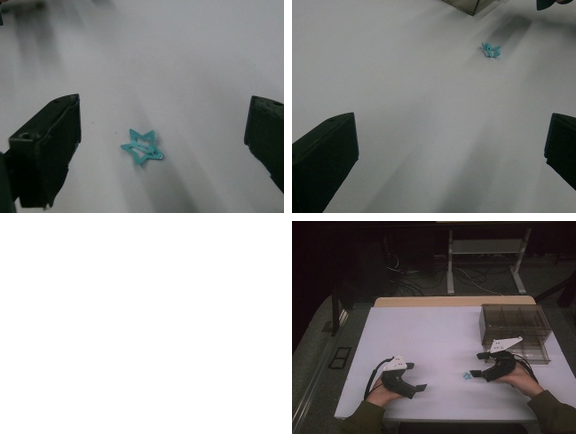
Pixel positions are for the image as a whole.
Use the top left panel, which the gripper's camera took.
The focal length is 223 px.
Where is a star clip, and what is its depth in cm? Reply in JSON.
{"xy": [142, 147], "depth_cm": 15.6}
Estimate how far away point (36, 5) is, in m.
0.31
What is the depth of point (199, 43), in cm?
20.9
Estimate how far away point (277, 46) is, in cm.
19.0
